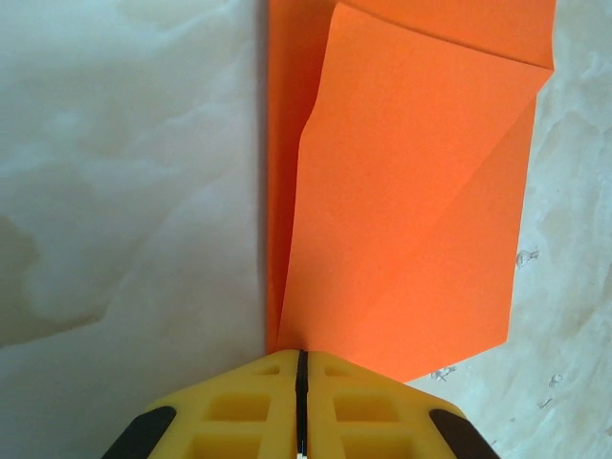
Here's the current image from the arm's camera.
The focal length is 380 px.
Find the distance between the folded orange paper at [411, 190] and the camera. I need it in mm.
100 millimeters

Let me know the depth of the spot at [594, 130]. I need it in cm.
14.5 centimeters

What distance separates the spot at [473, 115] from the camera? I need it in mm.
107 millimeters

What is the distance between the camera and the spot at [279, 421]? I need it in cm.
6.1 centimeters

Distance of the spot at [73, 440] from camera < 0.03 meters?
no

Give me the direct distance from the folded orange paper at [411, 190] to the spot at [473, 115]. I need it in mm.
31 millimeters

